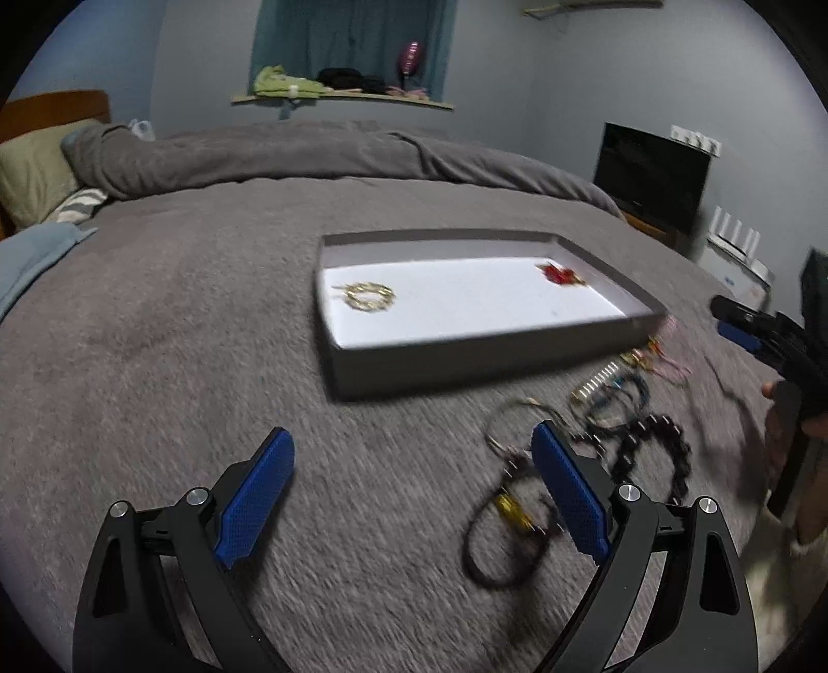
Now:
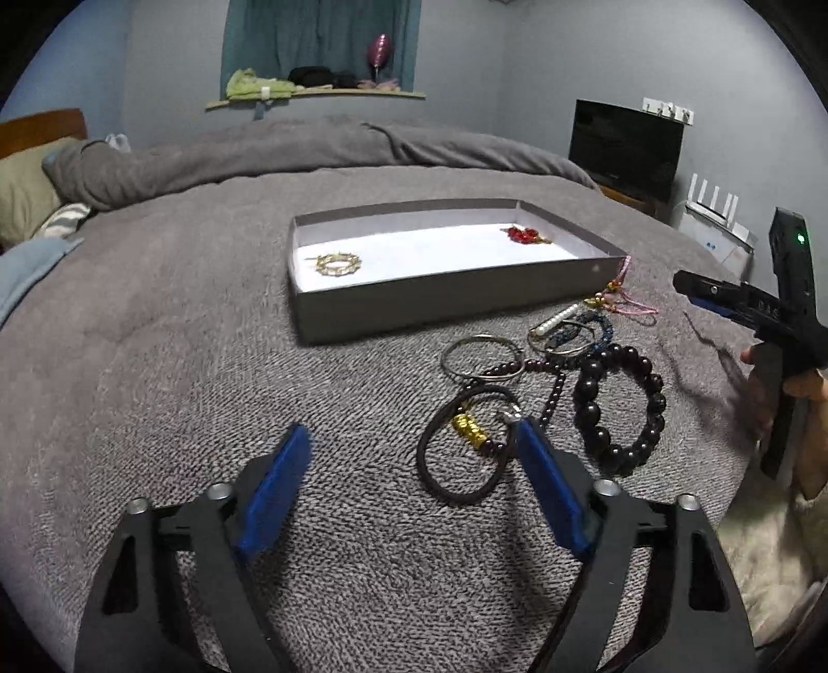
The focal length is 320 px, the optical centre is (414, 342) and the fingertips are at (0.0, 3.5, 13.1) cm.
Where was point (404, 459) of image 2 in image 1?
[448, 546]
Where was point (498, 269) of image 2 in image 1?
[543, 330]
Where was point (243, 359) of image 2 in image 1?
[267, 413]
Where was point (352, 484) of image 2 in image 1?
[395, 573]
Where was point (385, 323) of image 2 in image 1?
[425, 380]
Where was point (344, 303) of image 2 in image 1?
[384, 359]
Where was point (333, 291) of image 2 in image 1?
[375, 350]
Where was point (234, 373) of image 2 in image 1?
[257, 433]
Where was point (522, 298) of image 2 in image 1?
[562, 354]
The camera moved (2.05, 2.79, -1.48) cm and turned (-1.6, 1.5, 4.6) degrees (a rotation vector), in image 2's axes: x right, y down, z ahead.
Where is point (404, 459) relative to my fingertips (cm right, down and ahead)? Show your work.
Match in image 1: (448, 546)
Lens distortion: too large to triangulate
Depth by eye ≈ 12.2 cm
Right of the camera ≈ -0.4 cm
Down from the camera ≈ 4.7 cm
Offset = (right, down, depth) - fingertips = (-0.4, 4.7, 12.2) - (0.0, 3.5, 13.1) = (-0.4, 1.2, -0.9) cm
Would closing now pinch that exact spot? yes
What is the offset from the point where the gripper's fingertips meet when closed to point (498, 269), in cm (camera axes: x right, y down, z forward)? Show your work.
Match in image 1: (543, 330)
Lens distortion: small
With the camera's turn undone = (543, 330) rotated by (1.6, -1.5, -4.6) degrees = (532, 311)
Shift in y = 311 - 269 = 42 px
Pixels from centre = 311 - 342 = -31 px
Depth = (focal length × move down - pixels from centre × move ahead) / shift = (320 × 2.79 - (-31) × (-1.48)) / 42 = (892.8 - 45.88) / 42 = 846.92 / 42 = 20.2 cm
Right of the camera ≈ 5.5 cm
Down from the camera ≈ -4.8 cm
Offset = (right, down, depth) - fingertips = (5.5, -4.8, 20.2) - (0.0, 3.5, 13.1) = (5.5, -8.3, 7.1) cm
Would closing now pinch that exact spot? no
